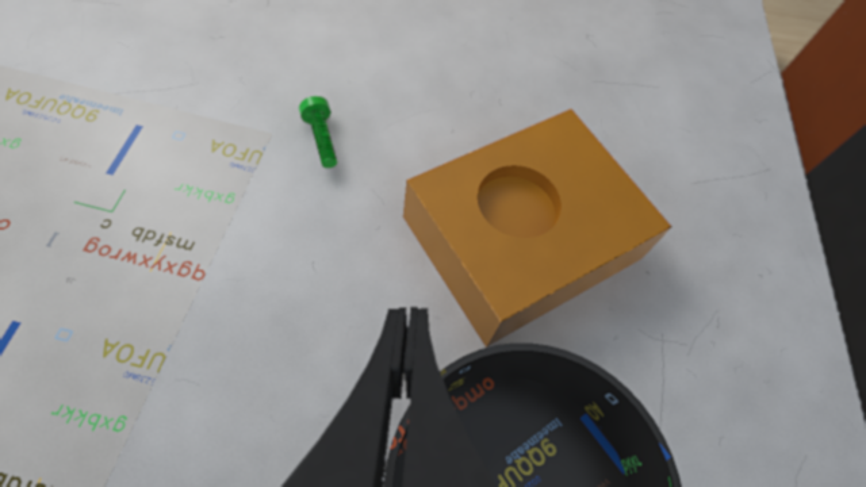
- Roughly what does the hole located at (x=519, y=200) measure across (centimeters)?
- 4 centimeters
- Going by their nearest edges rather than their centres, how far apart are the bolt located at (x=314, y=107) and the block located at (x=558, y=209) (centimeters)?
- 4 centimeters
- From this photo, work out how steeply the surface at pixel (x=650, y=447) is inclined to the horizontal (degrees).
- 90 deg
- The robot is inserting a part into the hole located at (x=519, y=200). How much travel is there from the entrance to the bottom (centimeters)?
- 1 centimeter
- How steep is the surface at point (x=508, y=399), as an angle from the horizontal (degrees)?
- 0 deg
